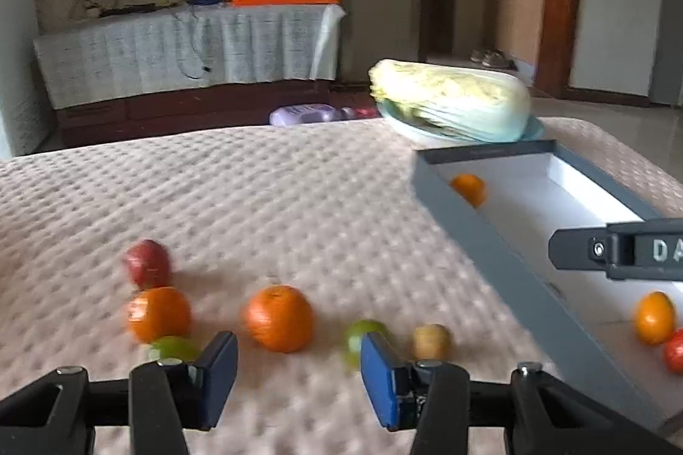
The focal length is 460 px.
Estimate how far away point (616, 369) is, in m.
0.176
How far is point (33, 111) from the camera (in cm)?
167.4
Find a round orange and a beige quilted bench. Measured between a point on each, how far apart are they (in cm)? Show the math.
Round orange: pixel (278, 318), depth ≈ 24.5 cm
Beige quilted bench: pixel (180, 219), depth ≈ 38.1 cm
Gap in the image plane ≈ 10.8 cm
Depth gap = 38.1 − 24.5 = 13.6 cm
Straight-line distance = √(gap in the image plane² + depth gap²) = √(10.8² + 13.6²) = 17.4 cm
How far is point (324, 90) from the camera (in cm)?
178.4
